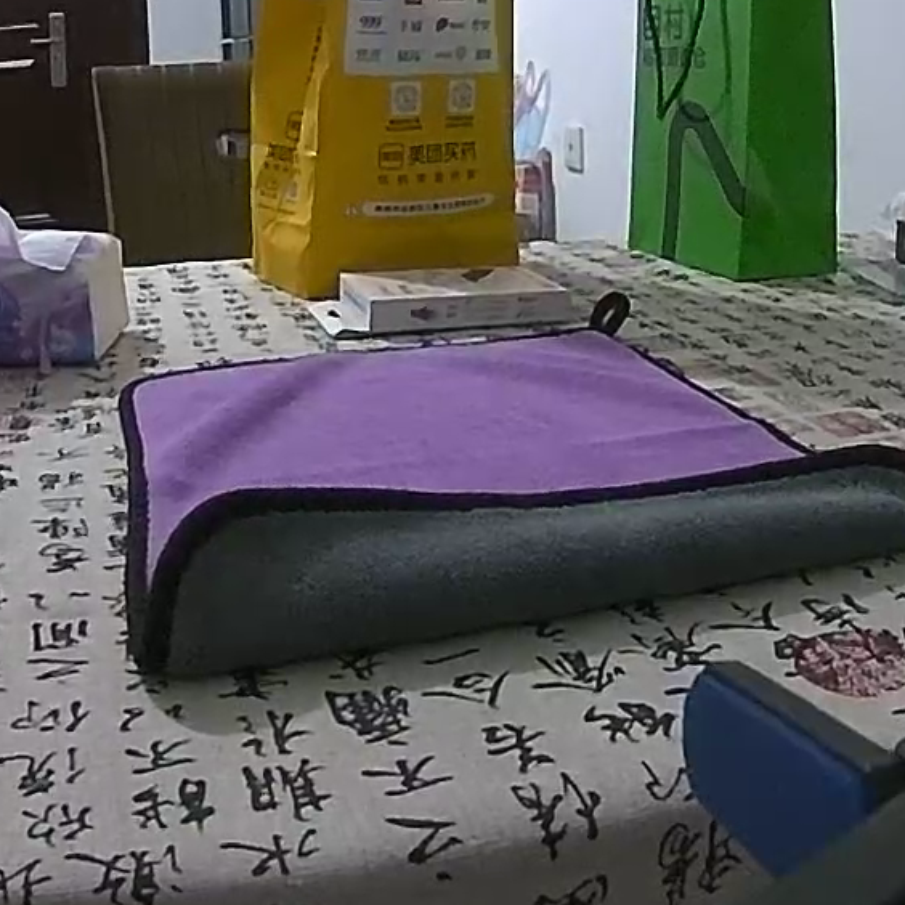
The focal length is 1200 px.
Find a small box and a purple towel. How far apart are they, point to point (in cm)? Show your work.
Small box: at (450, 297), depth ≈ 73.9 cm
Purple towel: at (458, 414), depth ≈ 56.6 cm
Gap in the image plane ≈ 7.0 cm
Depth gap = 73.9 − 56.6 = 17.3 cm
Total distance = √(gap in the image plane² + depth gap²) = √(7.0² + 17.3²) = 18.7 cm
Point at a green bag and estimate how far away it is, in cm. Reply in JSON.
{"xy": [738, 101], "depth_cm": 85.2}
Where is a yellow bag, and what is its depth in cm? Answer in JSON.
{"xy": [385, 77], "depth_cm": 80.6}
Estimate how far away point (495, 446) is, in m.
0.518
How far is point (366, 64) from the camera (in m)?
0.801
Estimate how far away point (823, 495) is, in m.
0.395
